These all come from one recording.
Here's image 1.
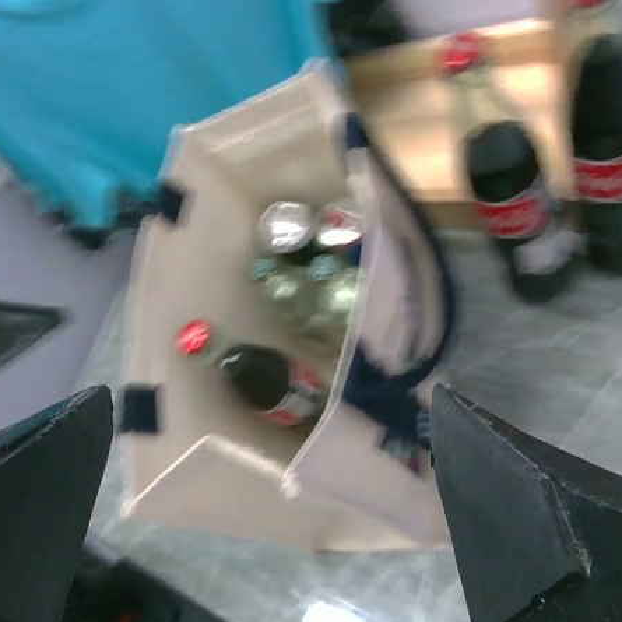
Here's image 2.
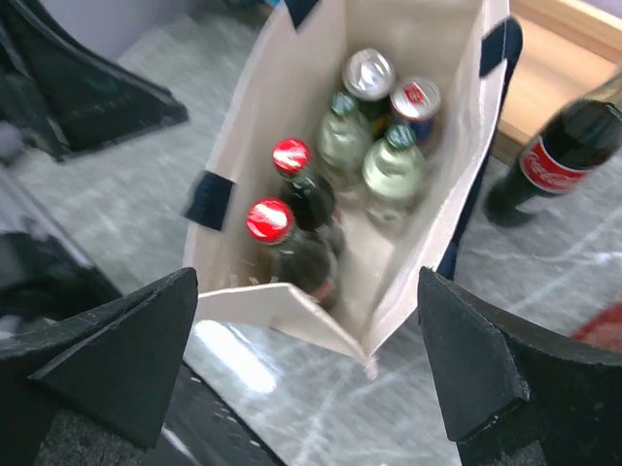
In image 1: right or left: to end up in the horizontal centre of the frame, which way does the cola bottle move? Left
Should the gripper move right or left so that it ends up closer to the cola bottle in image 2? Right
